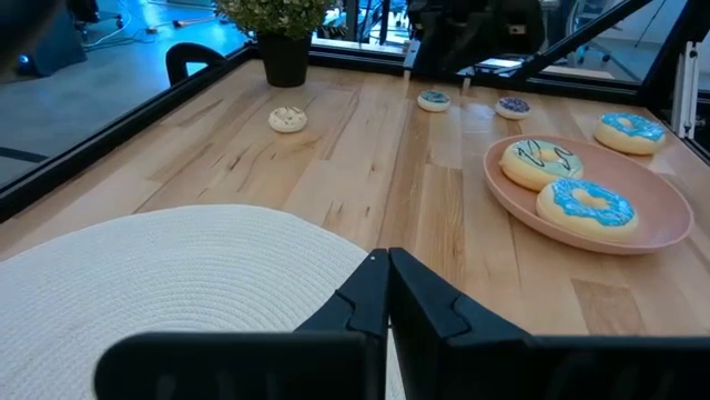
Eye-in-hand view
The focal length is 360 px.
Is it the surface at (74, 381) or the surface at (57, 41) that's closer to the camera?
The surface at (74, 381) is the nearer one.
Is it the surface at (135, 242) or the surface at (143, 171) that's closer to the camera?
The surface at (135, 242) is the nearer one.
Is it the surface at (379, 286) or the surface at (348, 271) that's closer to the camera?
The surface at (379, 286) is the nearer one.
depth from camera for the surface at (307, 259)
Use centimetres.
It's 29.4cm away.
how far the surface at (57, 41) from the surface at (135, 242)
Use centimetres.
Approximately 361.9cm.
